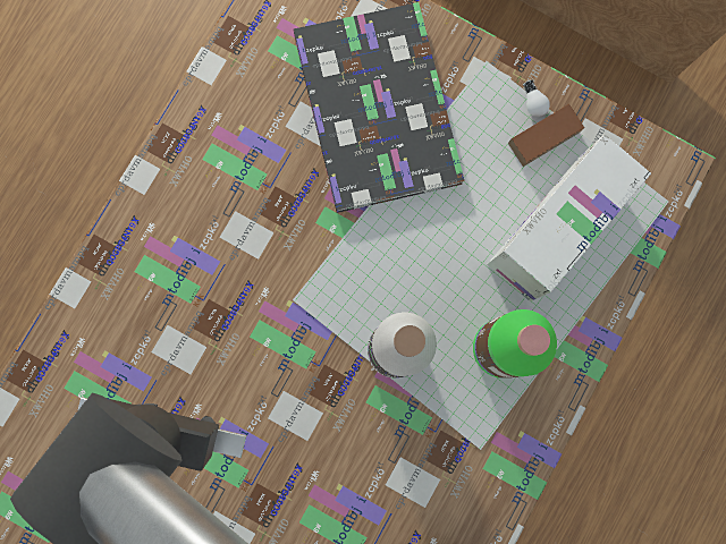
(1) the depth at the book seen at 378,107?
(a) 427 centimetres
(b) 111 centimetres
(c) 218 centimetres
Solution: b
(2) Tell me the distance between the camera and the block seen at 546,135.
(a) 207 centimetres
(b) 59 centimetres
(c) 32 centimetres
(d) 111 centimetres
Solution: d
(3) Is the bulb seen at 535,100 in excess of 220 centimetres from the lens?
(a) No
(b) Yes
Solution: a
